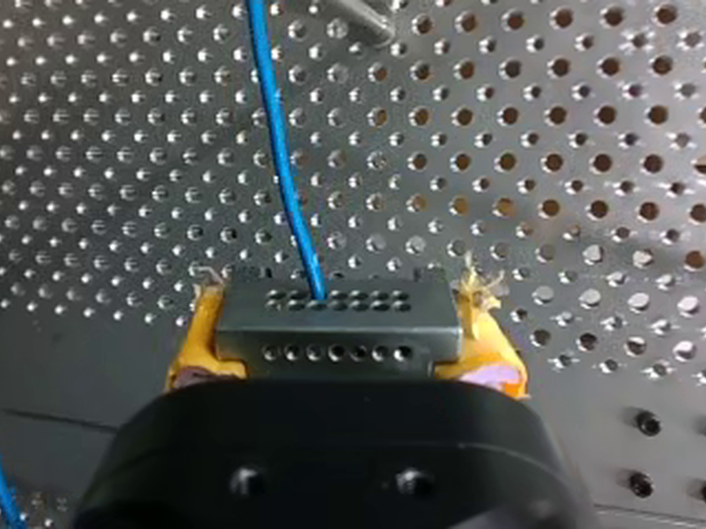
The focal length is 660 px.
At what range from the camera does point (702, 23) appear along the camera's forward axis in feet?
0.893

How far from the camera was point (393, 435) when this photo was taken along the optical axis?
0.078 metres

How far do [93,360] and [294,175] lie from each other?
16.8 centimetres

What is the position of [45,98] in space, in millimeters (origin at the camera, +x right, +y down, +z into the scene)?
(-171, -93, 366)

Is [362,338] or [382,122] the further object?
[382,122]

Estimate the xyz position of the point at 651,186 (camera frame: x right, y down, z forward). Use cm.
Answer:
(12.7, -3.3, 28.7)

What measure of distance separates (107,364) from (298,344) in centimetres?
30.5

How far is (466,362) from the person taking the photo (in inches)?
4.49

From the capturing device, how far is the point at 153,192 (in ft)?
1.164

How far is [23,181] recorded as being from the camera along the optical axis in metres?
0.377

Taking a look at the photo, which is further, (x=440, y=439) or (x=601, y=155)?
(x=601, y=155)

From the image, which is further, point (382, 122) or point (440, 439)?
point (382, 122)

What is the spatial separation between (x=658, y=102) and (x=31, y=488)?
16.31 inches

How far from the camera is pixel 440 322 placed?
11.3cm

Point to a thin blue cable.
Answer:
(279, 142)

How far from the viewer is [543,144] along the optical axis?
0.971ft

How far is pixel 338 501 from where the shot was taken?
0.069m

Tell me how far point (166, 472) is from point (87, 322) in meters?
0.337
